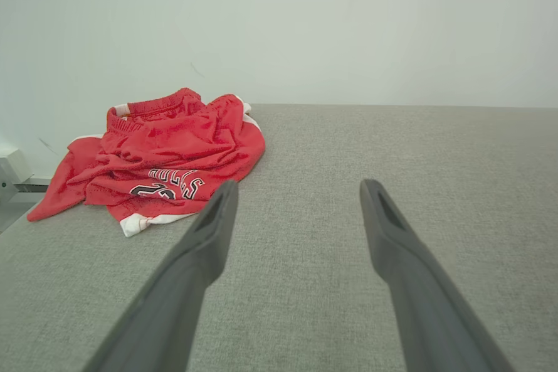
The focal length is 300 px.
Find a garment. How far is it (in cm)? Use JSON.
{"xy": [179, 144], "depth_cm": 30.3}
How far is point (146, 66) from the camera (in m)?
0.63
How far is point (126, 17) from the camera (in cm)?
58.2
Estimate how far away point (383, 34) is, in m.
0.55
